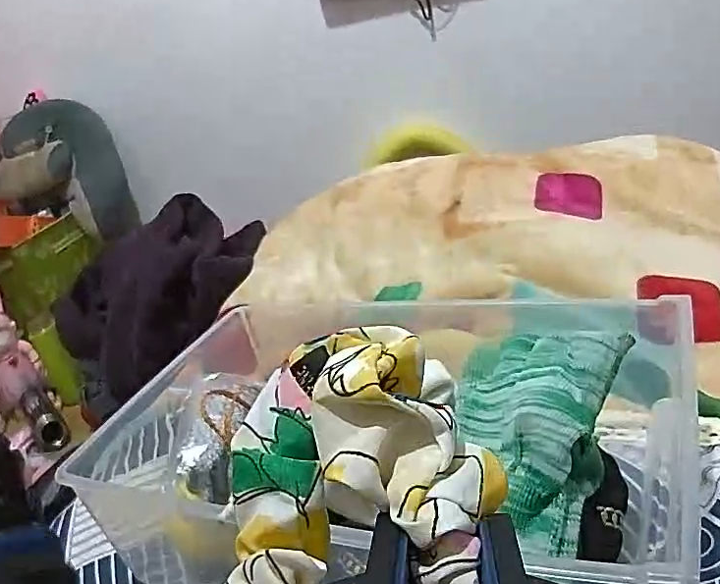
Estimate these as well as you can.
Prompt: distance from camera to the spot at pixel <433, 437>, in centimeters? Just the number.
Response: 12.2

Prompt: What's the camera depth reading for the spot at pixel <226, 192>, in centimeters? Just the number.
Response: 178.7

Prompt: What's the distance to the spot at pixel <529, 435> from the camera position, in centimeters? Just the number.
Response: 19.2

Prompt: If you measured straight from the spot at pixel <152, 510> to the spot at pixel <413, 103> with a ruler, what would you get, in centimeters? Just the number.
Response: 146.0

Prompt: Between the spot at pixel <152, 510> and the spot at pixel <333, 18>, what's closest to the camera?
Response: spot at pixel <152, 510>

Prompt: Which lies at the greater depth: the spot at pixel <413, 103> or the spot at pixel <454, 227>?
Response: spot at pixel <413, 103>

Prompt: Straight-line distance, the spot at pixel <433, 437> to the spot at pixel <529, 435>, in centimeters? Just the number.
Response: 8.3

